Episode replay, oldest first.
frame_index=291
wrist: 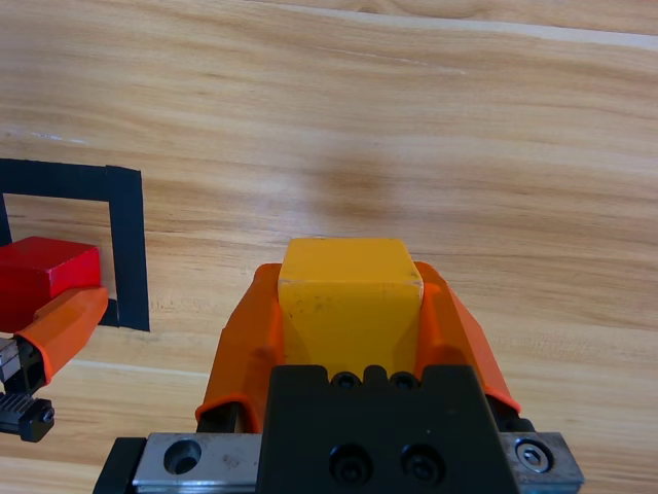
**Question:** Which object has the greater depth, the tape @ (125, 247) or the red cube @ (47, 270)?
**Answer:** The tape.

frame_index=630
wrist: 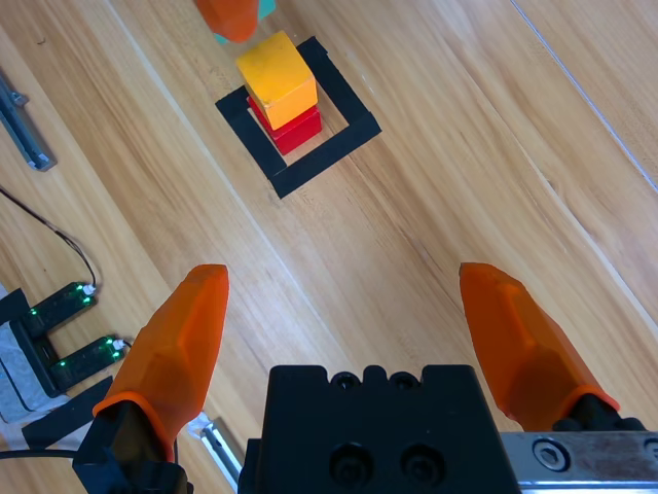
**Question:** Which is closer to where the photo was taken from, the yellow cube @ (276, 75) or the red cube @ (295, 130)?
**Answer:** The yellow cube.

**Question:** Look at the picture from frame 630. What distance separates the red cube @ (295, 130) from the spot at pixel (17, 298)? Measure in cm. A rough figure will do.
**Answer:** 28 cm.

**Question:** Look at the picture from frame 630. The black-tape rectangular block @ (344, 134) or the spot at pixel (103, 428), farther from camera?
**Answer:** The black-tape rectangular block @ (344, 134).

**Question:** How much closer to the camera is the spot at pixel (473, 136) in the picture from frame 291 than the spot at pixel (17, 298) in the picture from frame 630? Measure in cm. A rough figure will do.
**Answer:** 13 cm.

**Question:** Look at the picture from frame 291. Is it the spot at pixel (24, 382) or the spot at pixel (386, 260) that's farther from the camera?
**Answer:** The spot at pixel (24, 382).

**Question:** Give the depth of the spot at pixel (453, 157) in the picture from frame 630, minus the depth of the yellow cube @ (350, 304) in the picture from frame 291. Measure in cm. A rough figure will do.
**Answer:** 21 cm.

